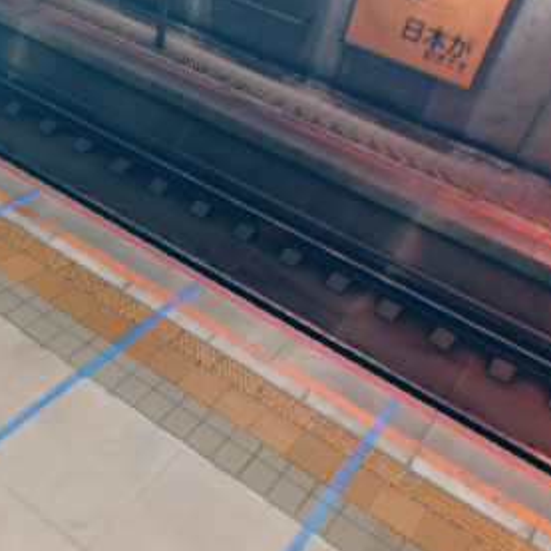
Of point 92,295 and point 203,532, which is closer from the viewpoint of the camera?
point 203,532

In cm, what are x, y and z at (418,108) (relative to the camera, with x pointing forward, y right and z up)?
(1403, 284, 335)

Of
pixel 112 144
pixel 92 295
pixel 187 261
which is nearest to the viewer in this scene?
pixel 92 295

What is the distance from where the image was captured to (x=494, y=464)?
24.5 feet

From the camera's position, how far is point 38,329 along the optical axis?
24.1 ft

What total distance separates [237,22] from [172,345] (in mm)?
9961

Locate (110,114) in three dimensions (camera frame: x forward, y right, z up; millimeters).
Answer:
(14201, -3720, 3514)

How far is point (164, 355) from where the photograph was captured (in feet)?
24.7

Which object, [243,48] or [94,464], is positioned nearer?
[94,464]

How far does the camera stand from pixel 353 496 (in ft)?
21.6

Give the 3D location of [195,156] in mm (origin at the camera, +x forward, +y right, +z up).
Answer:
(13538, -1735, 2440)

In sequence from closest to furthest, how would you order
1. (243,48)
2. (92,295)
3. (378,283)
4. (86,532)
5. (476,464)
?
(86,532)
(476,464)
(92,295)
(378,283)
(243,48)

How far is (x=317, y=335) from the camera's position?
995 cm

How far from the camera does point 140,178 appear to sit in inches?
506

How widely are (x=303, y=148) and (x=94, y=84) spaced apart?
17.0 feet

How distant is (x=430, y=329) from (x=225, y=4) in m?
8.90

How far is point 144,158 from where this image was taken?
12919mm

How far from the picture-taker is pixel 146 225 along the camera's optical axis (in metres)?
11.6

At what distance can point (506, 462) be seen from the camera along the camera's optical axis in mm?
7527

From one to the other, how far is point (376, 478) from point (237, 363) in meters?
2.10

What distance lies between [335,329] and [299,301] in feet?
2.64

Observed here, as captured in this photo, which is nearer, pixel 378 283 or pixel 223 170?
pixel 378 283

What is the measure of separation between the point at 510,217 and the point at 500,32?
341 centimetres
